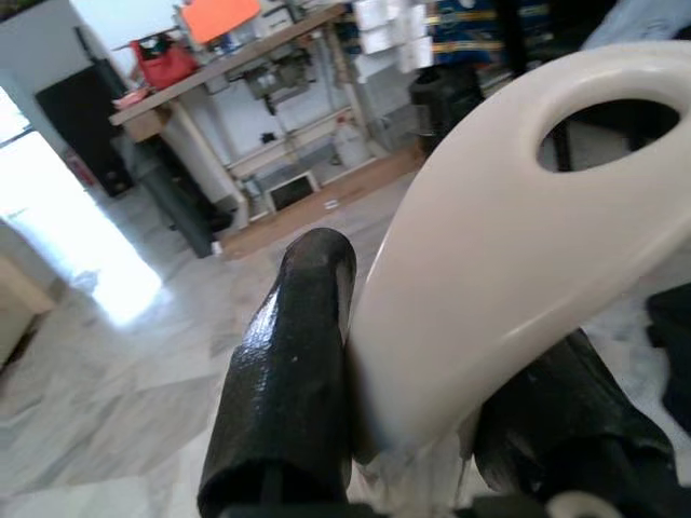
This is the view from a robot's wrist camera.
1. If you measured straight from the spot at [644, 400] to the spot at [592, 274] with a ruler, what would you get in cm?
Looks like 94.4 cm.
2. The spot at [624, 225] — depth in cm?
Close to 6.1 cm.
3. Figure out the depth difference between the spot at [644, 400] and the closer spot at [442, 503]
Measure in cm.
The spot at [644, 400] is farther by 72.4 cm.
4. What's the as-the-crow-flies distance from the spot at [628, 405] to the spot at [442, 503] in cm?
I'd say 3.5 cm.
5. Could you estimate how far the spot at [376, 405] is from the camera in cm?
The spot at [376, 405] sits about 6.3 cm away.
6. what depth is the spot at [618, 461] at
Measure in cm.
Looks like 6.2 cm.
